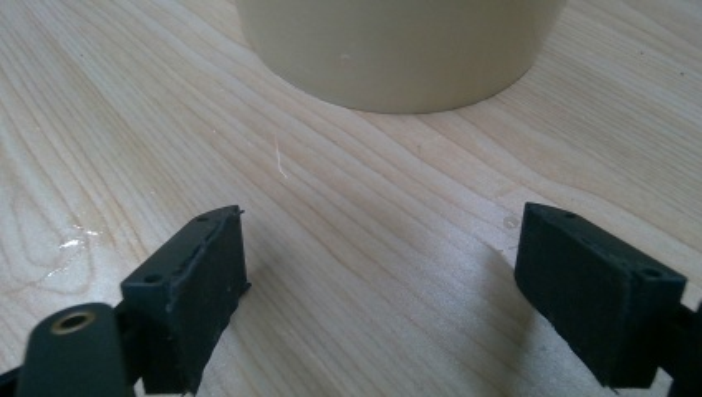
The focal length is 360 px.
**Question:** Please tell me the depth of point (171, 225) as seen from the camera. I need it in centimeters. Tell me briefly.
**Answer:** Point (171, 225) sits 10.9 cm from the camera.

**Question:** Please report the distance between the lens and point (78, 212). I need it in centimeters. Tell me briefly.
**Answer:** The camera is separated from point (78, 212) by 11.2 cm.

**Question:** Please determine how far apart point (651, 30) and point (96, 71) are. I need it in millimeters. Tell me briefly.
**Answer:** Straight-line distance, point (651, 30) to point (96, 71): 235 mm.

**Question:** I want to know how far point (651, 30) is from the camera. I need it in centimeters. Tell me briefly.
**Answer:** In this image, the depth of point (651, 30) is roughly 15.6 cm.

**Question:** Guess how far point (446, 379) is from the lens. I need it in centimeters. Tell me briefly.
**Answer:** The estimated depth of point (446, 379) from the camera is 8.9 cm.

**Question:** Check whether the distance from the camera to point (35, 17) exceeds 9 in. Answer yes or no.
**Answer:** No.

